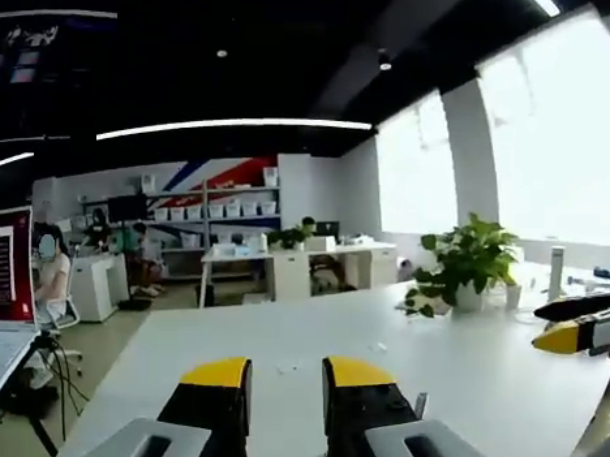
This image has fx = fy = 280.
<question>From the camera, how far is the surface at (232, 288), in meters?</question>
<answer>The scene depth at the surface at (232, 288) is 4.38 metres.</answer>
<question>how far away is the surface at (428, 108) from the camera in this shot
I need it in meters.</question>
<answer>Seen from the camera, the surface at (428, 108) lies at a depth of 3.39 metres.</answer>
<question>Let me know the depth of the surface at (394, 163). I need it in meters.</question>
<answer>From the viewpoint of this photo, the surface at (394, 163) is 4.30 metres away.</answer>
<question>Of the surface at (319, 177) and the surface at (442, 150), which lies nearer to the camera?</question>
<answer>In the comparison between the surface at (319, 177) and the surface at (442, 150), the closer to the camera is the surface at (442, 150).</answer>
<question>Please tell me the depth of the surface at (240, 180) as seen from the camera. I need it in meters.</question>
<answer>In camera coordinates, the surface at (240, 180) has a depth of 5.19 metres.</answer>
